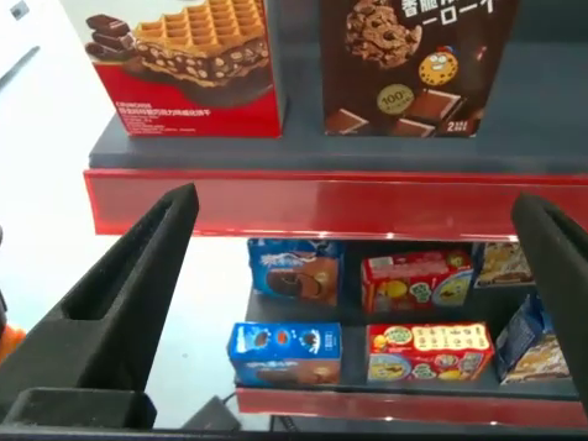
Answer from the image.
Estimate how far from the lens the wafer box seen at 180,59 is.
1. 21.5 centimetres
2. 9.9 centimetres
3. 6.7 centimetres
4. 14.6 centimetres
1. 21.5 centimetres

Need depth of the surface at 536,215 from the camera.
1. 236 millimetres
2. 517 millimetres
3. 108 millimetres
3. 108 millimetres

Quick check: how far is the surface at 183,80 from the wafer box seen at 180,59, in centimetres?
1.1 centimetres

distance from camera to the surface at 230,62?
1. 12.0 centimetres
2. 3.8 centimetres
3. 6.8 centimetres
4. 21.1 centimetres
4. 21.1 centimetres

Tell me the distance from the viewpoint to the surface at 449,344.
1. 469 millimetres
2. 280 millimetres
1. 469 millimetres

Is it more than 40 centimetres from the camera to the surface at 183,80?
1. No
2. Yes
1. No

